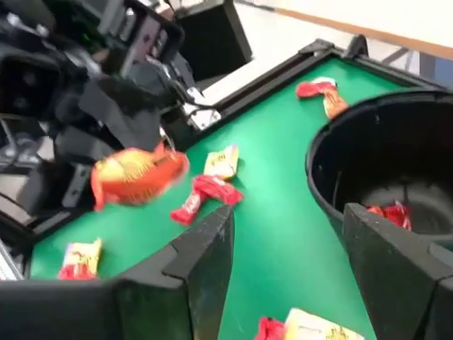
Would cropping away the right half of the photo leave the orange candy at (137, 175) in it?
Answer:
yes
Which way should the orange candy at (137, 175) slide to reach the farther side edge of the photo, right or left?
Answer:
right
If the image were rotated by two quarter turns, would the black bowl at (429, 161) sit on the right or left?
Answer:
left
Starting from the centre of the picture, which direction leads toward the black bowl at (429, 161), right or left?
Answer:
right
